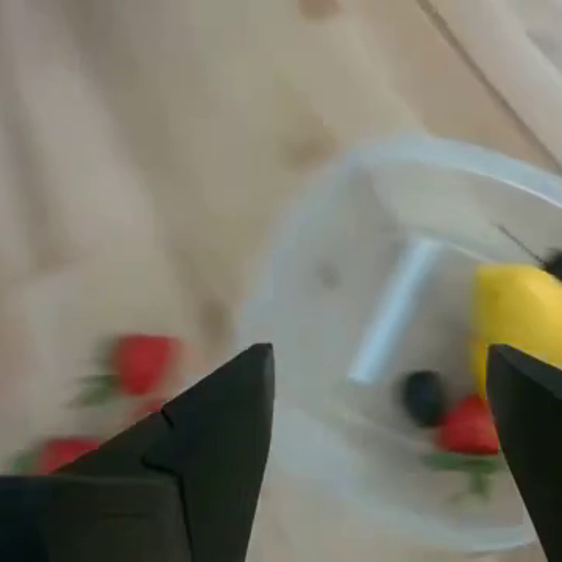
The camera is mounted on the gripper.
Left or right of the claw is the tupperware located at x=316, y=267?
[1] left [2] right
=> 1
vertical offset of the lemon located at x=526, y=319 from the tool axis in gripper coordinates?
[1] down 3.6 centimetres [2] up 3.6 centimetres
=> 1
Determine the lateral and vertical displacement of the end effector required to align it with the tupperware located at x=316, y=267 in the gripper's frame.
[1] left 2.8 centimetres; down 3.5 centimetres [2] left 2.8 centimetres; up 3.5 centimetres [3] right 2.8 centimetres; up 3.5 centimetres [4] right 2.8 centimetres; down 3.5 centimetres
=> 1
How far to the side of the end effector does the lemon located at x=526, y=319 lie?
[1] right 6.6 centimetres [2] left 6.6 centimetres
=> 1
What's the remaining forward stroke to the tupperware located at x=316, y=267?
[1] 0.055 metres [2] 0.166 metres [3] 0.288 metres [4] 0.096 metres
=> 2
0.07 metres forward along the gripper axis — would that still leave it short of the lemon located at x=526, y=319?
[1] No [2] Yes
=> 2
